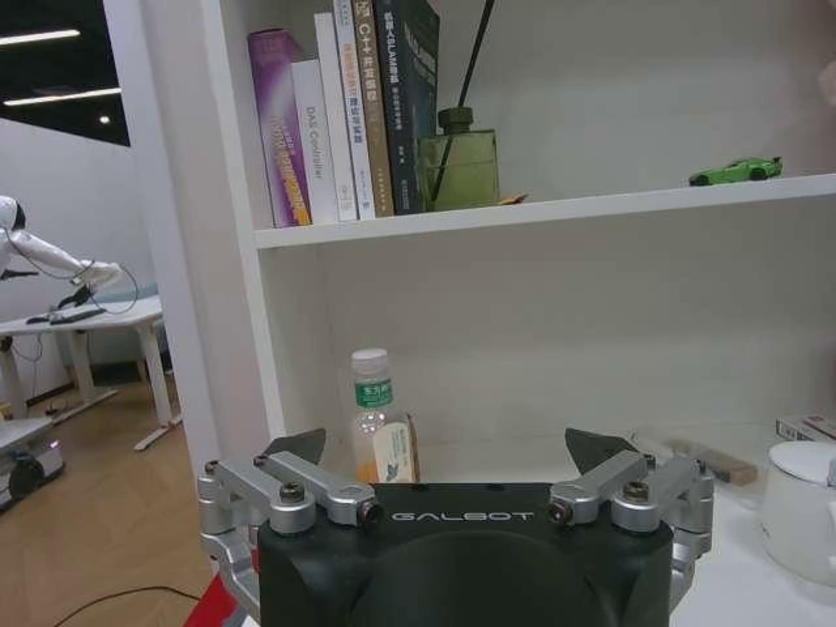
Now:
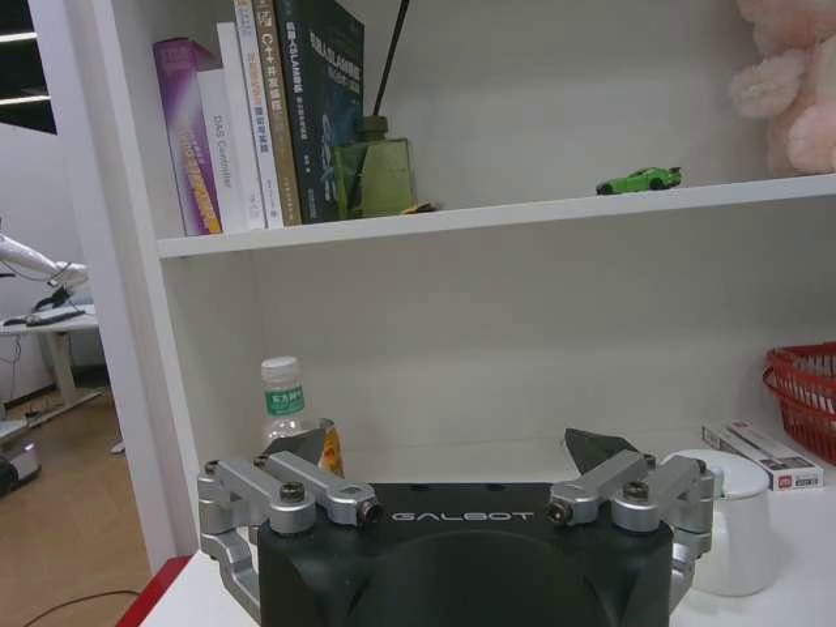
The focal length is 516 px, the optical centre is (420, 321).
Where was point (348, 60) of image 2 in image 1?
[427, 52]
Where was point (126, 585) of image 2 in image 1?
[158, 581]
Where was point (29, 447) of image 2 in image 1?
[54, 444]
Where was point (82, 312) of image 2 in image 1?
[104, 311]
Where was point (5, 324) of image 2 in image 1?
[28, 322]
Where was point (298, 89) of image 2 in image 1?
[394, 79]
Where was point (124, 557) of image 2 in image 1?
[155, 553]
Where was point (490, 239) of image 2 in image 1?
[562, 233]
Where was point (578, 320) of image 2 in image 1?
[648, 314]
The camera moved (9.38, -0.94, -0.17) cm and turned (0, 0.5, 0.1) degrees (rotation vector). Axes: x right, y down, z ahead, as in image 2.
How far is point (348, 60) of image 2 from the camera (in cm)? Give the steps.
Match in image 1: (427, 52)
Lens distortion: small
With the camera's turn undone = (427, 52) rotated by (0, -0.5, -0.1) degrees = (422, 52)
Parallax in x = 422 − 348 = 74 px
Pixels from centre = 422 − 420 = 2 px
Depth = (focal length × move right − pixels from centre × move ahead) ÷ parallax = (516 × 9.38 − 2 × (-0.17)) ÷ 74 = (4840.08 − (-0.34)) ÷ 74 = 4840.42 ÷ 74 = 65.4 cm
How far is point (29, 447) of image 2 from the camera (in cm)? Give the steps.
Match in image 1: (54, 444)
Lens distortion: small
With the camera's turn undone = (54, 444) rotated by (0, -0.5, -0.1) degrees = (47, 445)
Parallax in x = 47 − 29 = 18 px
Pixels from centre = 47 − 420 = -373 px
Depth = (focal length × move right − pixels from centre × move ahead) ÷ parallax = (516 × 9.38 − (-373) × (-0.17)) ÷ 18 = (4840.08 − 63.41) ÷ 18 = 4776.67 ÷ 18 = 265.4 cm
